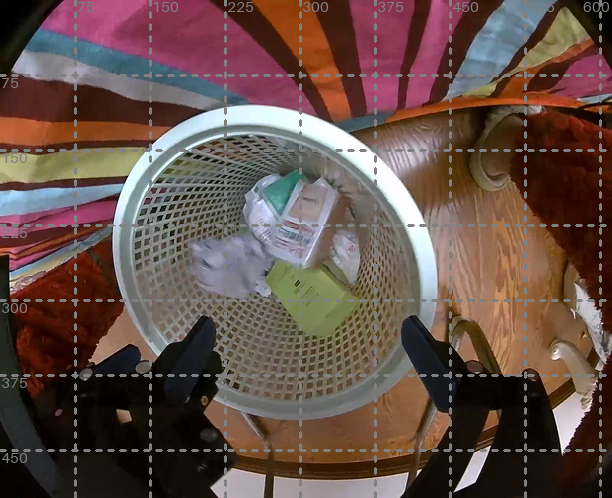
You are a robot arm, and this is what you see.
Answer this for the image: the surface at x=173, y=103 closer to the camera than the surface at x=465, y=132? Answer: yep
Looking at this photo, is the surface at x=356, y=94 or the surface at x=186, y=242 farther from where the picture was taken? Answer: the surface at x=186, y=242
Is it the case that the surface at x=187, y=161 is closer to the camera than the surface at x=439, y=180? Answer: yep
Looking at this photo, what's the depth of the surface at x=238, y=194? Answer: 0.284m
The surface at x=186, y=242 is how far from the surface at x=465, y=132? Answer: 0.419m
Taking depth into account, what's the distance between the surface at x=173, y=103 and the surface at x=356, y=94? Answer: 0.115m
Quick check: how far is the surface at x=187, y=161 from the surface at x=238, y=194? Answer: 0.141m
